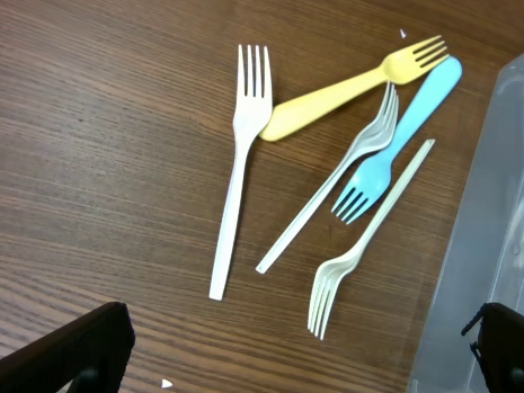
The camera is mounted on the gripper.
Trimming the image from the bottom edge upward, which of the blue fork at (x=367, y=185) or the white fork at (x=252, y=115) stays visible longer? the white fork
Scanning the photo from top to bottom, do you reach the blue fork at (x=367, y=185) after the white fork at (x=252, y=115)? yes
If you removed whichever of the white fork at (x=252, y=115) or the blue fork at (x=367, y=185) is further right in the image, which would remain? the white fork
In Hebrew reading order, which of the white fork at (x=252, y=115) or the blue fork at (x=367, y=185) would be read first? the blue fork
